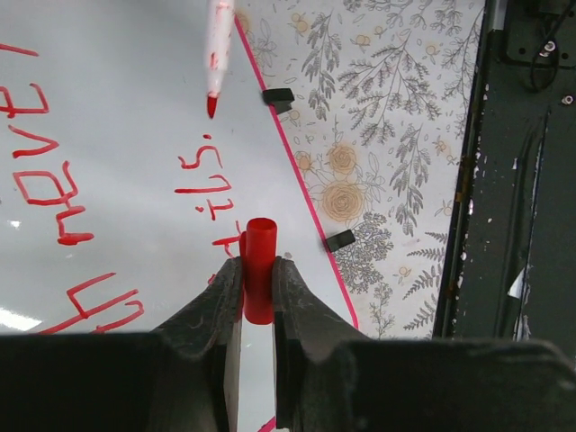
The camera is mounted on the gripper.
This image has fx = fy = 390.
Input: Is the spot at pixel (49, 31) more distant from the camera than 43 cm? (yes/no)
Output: no
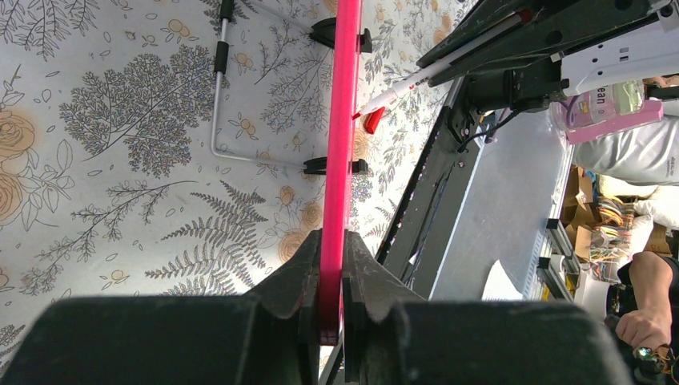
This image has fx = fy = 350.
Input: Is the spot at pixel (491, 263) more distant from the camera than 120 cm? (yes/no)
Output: no
